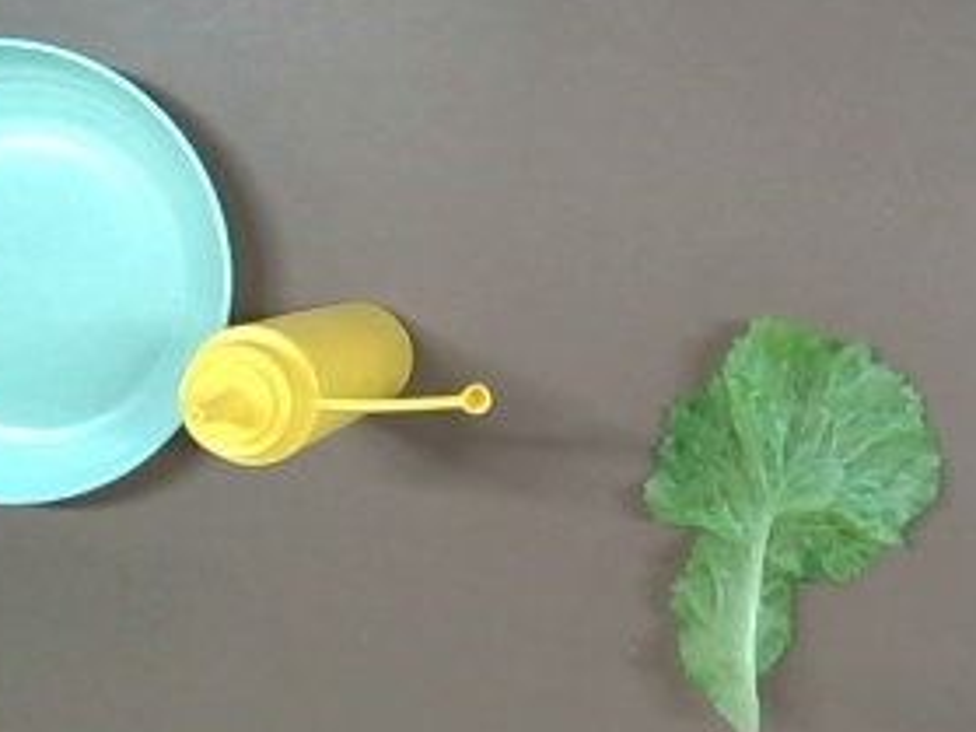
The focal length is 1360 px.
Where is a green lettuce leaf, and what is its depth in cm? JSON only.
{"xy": [802, 453], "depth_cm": 57.8}
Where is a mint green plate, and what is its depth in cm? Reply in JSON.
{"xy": [1, 253], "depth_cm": 59.0}
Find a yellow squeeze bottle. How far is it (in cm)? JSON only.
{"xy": [281, 383], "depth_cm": 44.7}
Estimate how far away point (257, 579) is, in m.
0.607
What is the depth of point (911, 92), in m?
0.581
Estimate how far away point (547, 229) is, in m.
0.590
